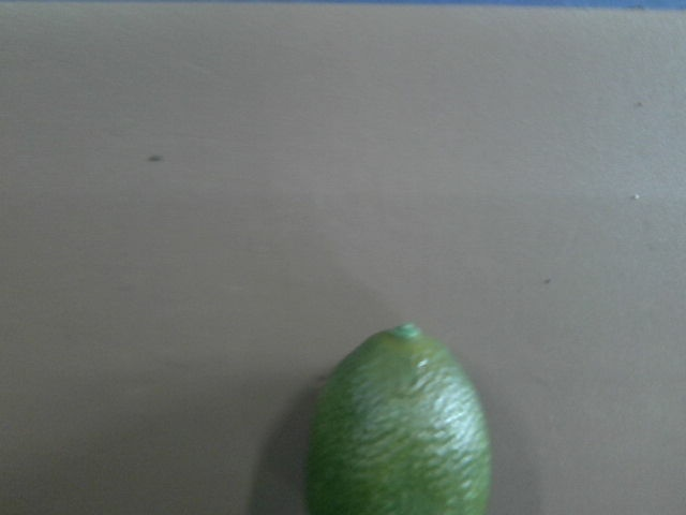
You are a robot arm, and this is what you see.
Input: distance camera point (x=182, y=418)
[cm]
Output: 21.1
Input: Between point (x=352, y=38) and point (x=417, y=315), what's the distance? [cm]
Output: 11.6
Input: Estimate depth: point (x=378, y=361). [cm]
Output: 16.8
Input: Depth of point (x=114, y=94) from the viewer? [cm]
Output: 20.1
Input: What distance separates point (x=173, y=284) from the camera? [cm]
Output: 20.7
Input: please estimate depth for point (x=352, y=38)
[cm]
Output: 20.0
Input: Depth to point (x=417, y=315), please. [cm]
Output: 20.9
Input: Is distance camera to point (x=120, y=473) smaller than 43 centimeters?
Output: yes
